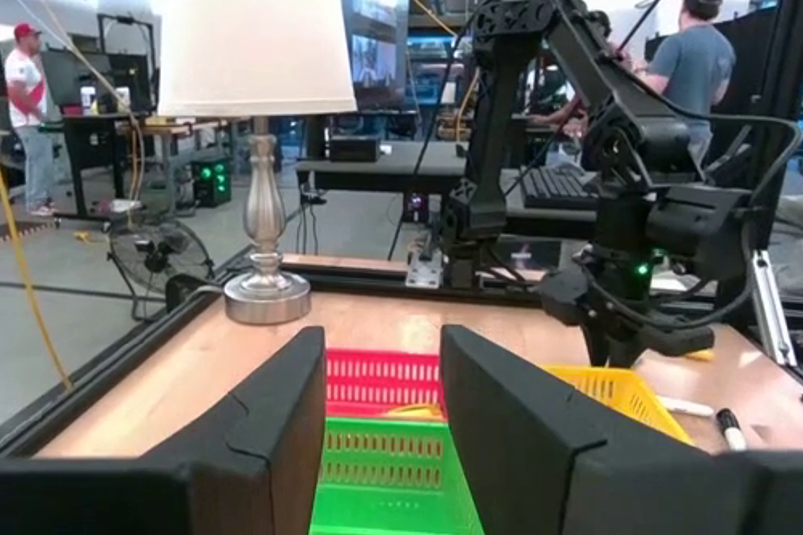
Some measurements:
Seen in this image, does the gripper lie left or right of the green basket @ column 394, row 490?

Left.

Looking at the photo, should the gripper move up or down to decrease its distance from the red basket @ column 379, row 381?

Down.

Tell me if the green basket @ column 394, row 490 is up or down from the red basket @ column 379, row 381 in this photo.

Down.

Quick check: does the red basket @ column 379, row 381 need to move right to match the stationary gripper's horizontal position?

No.

